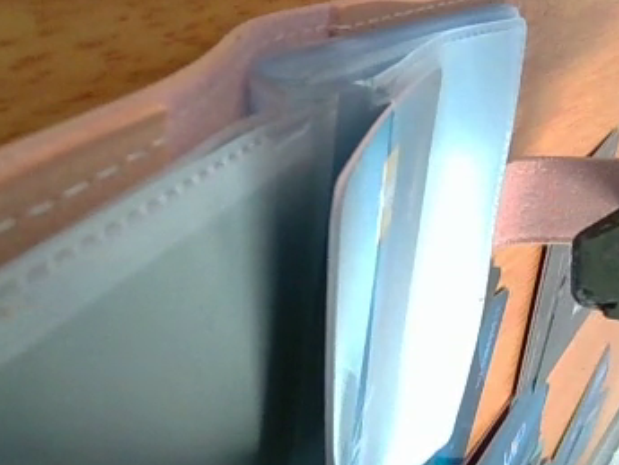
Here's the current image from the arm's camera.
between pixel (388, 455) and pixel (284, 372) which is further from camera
pixel (388, 455)
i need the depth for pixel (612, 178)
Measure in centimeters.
15.5 cm
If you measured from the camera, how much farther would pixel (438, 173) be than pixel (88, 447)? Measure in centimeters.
5.2 cm
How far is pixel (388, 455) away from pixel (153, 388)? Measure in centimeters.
7.9 cm
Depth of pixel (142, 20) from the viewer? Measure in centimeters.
6.6 cm
